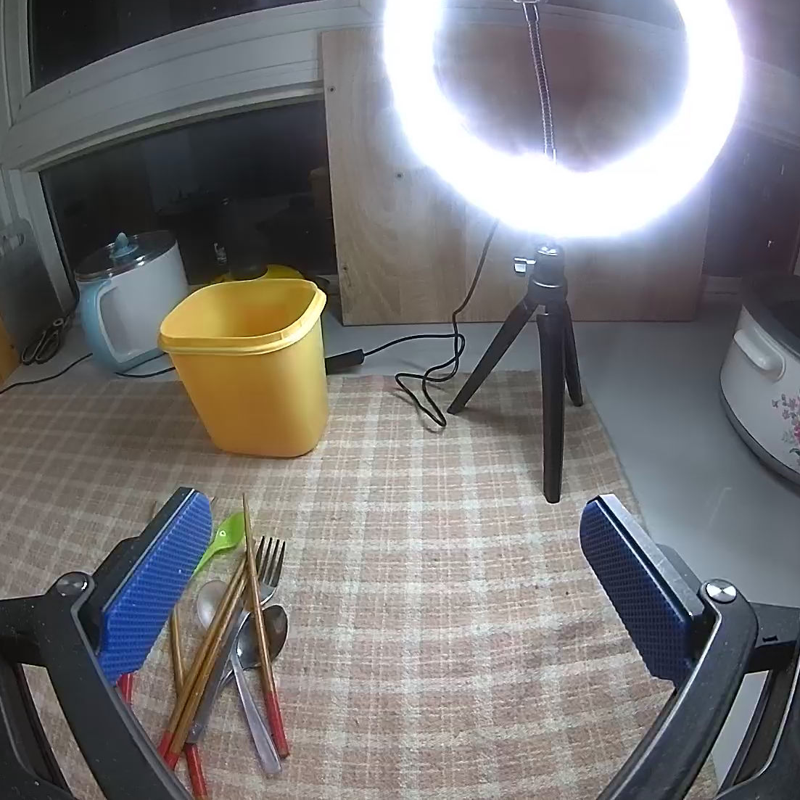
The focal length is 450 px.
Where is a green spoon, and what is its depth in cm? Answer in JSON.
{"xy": [229, 533], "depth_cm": 33.8}
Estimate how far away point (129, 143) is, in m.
0.590
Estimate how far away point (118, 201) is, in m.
0.650
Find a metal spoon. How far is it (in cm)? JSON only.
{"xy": [245, 657], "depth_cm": 24.8}
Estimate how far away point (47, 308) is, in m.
0.685
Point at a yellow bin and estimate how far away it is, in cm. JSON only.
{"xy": [245, 346], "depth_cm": 33.0}
